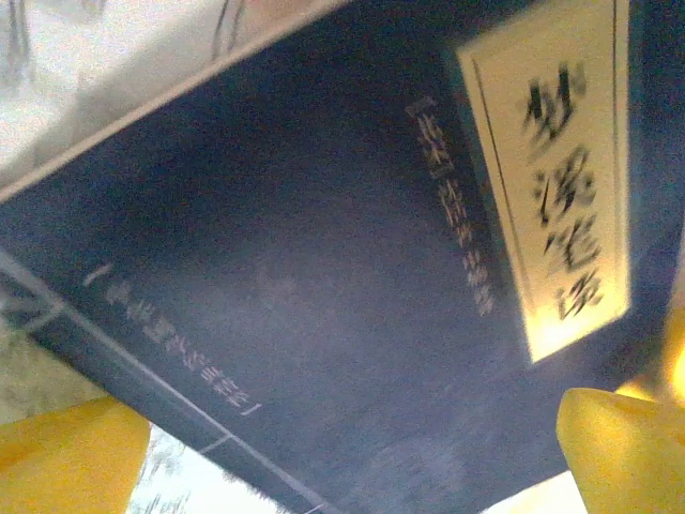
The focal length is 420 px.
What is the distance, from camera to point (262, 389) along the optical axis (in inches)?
3.89

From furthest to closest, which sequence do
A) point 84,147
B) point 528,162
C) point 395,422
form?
point 395,422 > point 528,162 > point 84,147

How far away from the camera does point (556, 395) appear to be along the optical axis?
14.0 centimetres

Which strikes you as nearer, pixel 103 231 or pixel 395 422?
pixel 103 231

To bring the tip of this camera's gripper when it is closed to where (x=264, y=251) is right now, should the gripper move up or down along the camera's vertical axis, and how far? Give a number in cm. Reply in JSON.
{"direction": "up", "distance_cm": 3.6}

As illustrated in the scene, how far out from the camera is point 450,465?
146 millimetres

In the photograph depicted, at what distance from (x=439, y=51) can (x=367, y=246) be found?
0.123ft

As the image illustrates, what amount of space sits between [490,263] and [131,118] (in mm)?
78

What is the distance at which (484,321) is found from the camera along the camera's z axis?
0.108m

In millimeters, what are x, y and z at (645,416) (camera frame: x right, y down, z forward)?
(54, 29, 75)

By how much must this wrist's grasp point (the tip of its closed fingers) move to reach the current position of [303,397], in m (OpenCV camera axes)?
(-0.013, 0.001, 0.011)

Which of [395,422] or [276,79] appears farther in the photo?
[395,422]

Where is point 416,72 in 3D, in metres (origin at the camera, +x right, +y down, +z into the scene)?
(0.012, -0.031, 0.069)

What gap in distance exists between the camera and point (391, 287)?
92 millimetres

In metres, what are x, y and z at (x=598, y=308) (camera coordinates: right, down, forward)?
(0.073, 0.015, 0.120)

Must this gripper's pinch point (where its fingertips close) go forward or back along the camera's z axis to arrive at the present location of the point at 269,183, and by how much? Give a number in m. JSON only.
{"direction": "back", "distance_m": 0.021}

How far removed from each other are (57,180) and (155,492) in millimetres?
90

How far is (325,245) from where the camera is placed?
82 mm

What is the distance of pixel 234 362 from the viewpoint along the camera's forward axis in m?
0.092

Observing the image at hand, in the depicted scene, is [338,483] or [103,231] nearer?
[103,231]

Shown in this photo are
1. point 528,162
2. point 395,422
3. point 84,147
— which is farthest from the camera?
point 395,422

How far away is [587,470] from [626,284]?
57 millimetres

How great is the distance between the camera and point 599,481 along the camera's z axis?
3.16 inches

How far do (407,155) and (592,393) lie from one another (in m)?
0.061

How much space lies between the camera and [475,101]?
7.4cm

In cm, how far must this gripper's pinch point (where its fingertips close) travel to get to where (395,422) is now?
3.4

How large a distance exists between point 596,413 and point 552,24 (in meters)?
0.072
